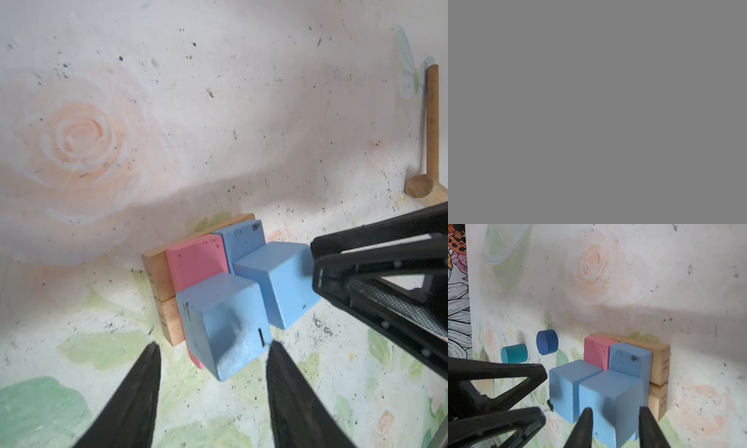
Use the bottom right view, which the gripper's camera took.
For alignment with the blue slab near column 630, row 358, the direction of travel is right.
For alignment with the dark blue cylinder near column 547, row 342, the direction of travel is left.
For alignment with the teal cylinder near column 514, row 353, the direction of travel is left.
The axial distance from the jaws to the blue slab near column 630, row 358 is 3.6cm.
